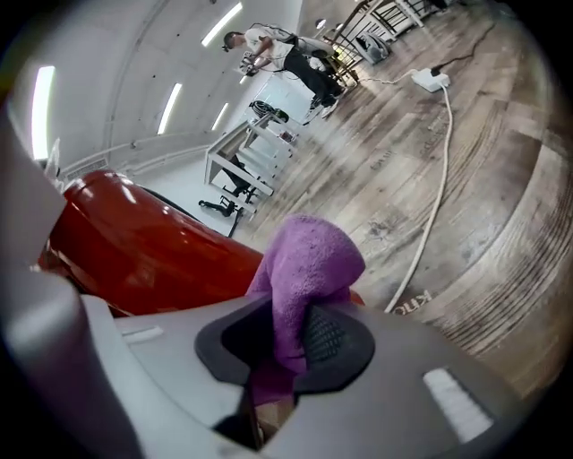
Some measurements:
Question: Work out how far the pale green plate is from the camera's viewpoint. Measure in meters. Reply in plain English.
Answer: I can't answer that: there isn't a pale green plate in the photo.

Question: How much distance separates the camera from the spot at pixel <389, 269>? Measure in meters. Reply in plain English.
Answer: Roughly 0.191 metres from the viewpoint.

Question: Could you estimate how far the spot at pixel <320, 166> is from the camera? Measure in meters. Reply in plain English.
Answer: 0.651 metres from the camera.

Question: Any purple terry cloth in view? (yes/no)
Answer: Yes.

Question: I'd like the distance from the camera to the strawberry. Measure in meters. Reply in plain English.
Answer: I can't tell, because I don't see any strawberry.

